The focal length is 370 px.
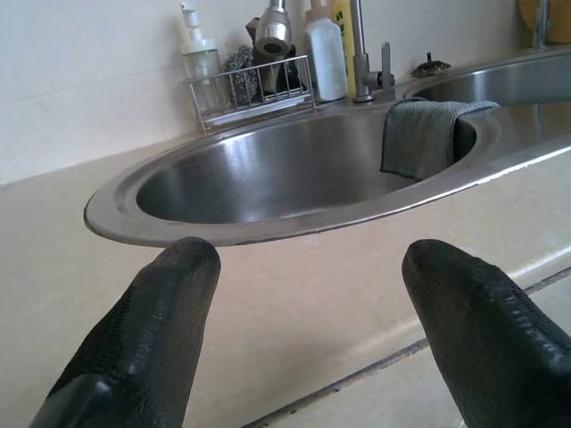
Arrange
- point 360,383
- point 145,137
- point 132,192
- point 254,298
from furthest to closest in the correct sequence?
point 145,137 > point 132,192 > point 254,298 > point 360,383

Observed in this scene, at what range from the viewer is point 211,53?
55.8 centimetres

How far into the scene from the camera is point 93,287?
0.646ft

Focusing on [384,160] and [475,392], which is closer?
[475,392]

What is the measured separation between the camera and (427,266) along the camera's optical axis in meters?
0.089

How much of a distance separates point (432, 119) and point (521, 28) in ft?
2.019

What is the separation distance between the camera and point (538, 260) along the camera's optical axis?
0.142m

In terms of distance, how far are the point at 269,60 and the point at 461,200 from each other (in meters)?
0.451

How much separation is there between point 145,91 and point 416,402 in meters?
0.591

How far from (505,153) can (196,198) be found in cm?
37.2

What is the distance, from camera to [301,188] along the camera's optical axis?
602mm

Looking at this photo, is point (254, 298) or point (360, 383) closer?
point (360, 383)

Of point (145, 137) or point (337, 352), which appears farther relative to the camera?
point (145, 137)

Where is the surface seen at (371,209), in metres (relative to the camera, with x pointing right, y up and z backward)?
(0.048, 0.002, -0.212)

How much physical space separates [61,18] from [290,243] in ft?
1.774

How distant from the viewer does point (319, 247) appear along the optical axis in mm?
185

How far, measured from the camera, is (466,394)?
7.3cm

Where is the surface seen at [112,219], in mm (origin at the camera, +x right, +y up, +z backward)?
(-144, -5, -295)

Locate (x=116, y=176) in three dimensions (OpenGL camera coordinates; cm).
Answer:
(-21.1, 4.5, -44.1)

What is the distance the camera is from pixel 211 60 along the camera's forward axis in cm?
56.1

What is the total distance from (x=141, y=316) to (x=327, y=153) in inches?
21.26

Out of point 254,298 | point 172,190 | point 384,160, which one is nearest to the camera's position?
point 254,298

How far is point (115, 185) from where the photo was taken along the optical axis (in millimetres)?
404
